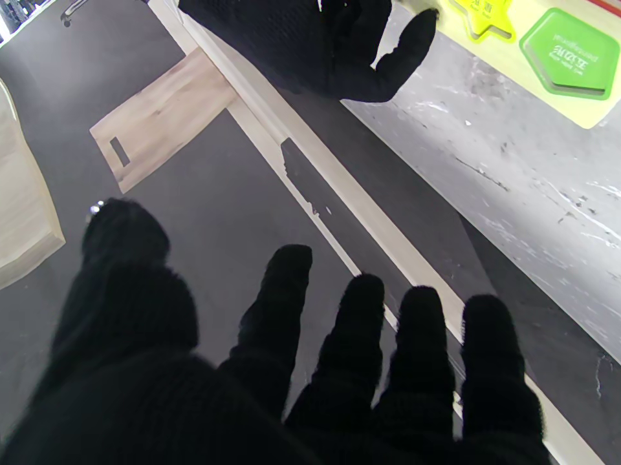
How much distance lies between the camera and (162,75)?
27.59 inches

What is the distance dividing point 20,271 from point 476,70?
0.757m

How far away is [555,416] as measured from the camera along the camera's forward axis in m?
0.415

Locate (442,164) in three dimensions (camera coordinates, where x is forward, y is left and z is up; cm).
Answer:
(41.3, -15.0, 7.9)

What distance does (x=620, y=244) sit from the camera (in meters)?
0.249

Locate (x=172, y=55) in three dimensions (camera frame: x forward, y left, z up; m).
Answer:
(0.696, 0.282, 0.361)

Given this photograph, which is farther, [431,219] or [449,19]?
[431,219]

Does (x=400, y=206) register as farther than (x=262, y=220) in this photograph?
No

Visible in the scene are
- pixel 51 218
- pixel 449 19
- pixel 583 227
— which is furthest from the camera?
pixel 51 218

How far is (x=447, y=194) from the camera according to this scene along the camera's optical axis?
1.565 ft

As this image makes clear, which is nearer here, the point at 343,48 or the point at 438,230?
the point at 343,48

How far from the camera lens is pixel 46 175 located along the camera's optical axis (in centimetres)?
66.1

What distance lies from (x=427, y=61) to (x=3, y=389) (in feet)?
2.545

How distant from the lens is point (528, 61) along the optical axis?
19.3 centimetres

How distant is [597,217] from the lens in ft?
0.816

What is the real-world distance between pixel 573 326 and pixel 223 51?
0.713 metres

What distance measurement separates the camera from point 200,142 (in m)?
0.644

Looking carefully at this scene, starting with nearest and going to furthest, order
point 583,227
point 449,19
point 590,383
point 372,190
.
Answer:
point 449,19 < point 583,227 < point 590,383 < point 372,190

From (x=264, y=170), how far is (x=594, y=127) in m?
0.469

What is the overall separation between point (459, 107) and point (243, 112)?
437 millimetres

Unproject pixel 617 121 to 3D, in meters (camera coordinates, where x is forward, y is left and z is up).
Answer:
(0.179, -0.151, 0.055)

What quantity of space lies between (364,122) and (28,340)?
66.7 cm

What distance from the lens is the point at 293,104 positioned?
612mm
